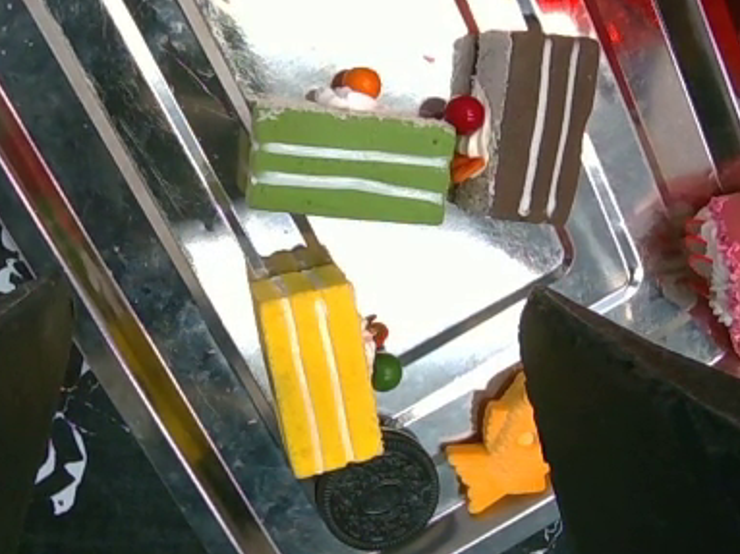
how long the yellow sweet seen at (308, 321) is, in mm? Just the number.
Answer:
75
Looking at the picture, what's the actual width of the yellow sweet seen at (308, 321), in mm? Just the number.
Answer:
32
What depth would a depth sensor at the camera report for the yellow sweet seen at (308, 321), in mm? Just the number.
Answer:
246
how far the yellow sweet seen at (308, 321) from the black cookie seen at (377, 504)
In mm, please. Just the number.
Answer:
83
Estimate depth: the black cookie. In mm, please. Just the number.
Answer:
277
